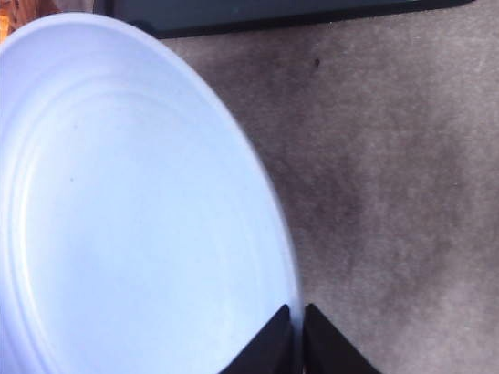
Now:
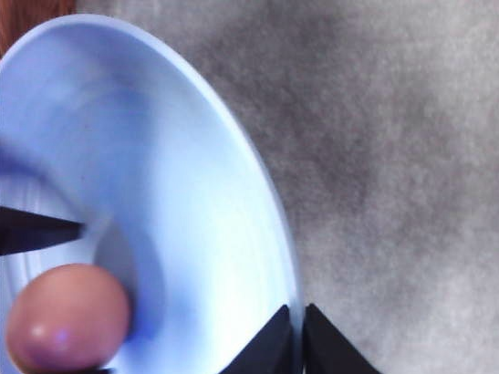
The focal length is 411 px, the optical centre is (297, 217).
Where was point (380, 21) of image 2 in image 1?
[370, 110]
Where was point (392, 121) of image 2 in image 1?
[379, 199]
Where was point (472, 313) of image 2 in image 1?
out of view
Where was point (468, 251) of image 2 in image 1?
[448, 323]
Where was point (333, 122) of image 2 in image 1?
[325, 195]
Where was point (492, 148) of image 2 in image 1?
[468, 229]
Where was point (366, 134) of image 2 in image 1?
[355, 208]
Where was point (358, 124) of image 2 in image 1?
[347, 199]
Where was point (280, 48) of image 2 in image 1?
[278, 125]
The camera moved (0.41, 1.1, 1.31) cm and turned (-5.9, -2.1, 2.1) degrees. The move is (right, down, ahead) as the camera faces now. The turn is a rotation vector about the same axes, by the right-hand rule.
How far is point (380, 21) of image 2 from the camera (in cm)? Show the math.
In image 1: (370, 110)
Lens distortion: small
Corrected for the turn = (370, 110) rotated by (5.9, 2.1, -2.1) degrees = (383, 59)
Disparity in y = 59 - 21 = 38 px
Pixels from centre = 59 - 217 = -158 px
Depth = (focal length * move down - pixels from centre * move ahead) / disparity = (411 * 1.1 - (-158) * 1.31) / 38 = (452.1 - (-206.98)) / 38 = 659.08 / 38 = 17.3 cm
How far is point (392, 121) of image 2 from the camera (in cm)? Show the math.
In image 1: (379, 199)
Lens distortion: small
Corrected for the turn = (379, 199) rotated by (5.9, 2.1, -2.1) degrees = (394, 153)
Disparity in y = 153 - 121 = 32 px
Pixels from centre = 153 - 217 = -64 px
Depth = (focal length * move down - pixels from centre * move ahead) / disparity = (411 * 1.1 - (-64) * 1.31) / 32 = (452.1 - (-83.84)) / 32 = 535.94 / 32 = 16.7 cm
